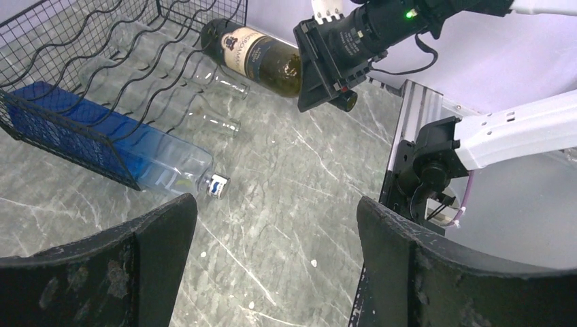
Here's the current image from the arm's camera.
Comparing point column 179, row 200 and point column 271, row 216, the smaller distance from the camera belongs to point column 179, row 200.
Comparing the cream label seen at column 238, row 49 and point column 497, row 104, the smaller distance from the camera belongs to the cream label seen at column 238, row 49.
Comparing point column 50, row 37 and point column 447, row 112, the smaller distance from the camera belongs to point column 50, row 37.
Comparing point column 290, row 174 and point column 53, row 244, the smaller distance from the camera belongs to point column 53, row 244.
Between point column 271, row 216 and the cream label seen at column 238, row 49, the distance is 26 centimetres.
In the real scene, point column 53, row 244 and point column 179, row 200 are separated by 37 centimetres, point to point.
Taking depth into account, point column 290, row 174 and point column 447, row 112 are 41 centimetres apart.
